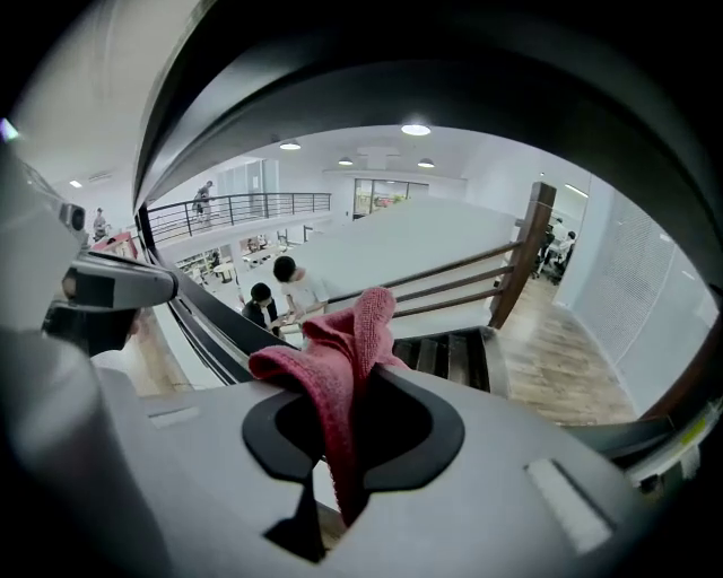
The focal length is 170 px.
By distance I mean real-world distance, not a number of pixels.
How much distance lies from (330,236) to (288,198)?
502.8 cm

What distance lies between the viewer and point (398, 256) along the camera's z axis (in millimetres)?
1429

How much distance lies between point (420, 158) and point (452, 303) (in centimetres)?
542.7

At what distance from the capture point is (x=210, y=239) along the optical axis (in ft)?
10.549

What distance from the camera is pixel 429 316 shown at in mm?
1476

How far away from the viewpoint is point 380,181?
6364 millimetres

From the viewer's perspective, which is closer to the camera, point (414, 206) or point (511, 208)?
point (414, 206)

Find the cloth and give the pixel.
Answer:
(340,362)

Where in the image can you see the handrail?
(522, 257)

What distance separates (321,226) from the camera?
25.467ft

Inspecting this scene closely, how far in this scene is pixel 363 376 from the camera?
0.262 ft

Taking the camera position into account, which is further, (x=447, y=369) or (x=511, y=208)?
(x=511, y=208)

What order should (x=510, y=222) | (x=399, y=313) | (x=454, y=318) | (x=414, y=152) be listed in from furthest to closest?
(x=414, y=152), (x=399, y=313), (x=454, y=318), (x=510, y=222)

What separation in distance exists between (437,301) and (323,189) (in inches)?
284.14

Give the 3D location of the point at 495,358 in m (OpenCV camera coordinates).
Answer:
(0.927, 0.523, 0.925)

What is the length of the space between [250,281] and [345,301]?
1984 millimetres

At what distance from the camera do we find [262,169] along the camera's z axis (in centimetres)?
473.5

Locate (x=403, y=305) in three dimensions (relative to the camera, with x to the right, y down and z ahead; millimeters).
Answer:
(413, 218, 1568)

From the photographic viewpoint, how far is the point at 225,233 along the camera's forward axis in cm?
350.8
